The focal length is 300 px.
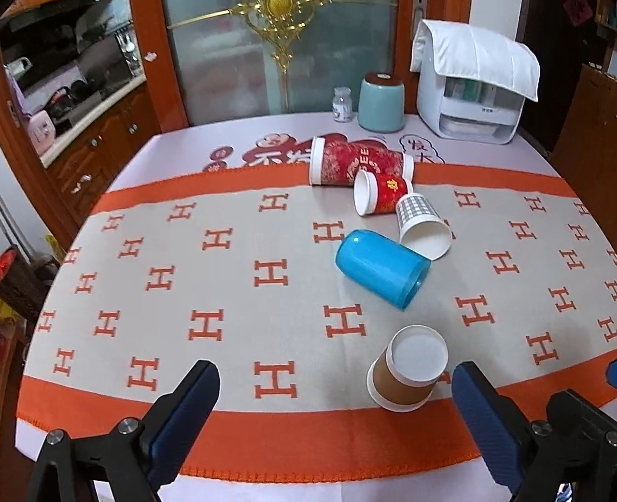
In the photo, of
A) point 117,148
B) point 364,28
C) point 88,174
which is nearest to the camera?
point 364,28

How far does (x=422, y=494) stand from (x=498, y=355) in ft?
0.640

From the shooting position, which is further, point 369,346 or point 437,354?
point 369,346

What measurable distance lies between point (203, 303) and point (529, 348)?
0.449 meters

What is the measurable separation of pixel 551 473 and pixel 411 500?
0.262m

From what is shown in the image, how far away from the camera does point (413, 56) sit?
2.072 feet

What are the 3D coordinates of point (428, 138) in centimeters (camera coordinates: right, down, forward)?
(29.4, -29.0, 66.7)

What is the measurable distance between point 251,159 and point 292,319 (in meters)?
0.408

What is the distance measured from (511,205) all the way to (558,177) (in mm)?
299

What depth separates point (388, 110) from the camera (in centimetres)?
63.9

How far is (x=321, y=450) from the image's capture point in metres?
0.254

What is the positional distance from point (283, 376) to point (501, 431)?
0.918 feet

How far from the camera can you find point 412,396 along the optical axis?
24.4cm

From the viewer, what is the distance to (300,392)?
0.982ft

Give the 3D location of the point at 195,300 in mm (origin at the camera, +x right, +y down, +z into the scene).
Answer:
(-158, 65, 390)

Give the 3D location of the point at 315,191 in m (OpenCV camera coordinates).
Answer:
(0.012, -0.107, 0.528)

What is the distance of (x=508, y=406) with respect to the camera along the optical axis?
0.229 feet

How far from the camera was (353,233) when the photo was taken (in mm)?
375

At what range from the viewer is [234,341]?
0.346 meters

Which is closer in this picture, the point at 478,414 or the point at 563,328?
the point at 478,414

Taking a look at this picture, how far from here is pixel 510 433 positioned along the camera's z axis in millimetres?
58

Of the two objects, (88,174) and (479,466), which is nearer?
(479,466)

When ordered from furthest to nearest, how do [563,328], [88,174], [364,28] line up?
[88,174] > [364,28] > [563,328]
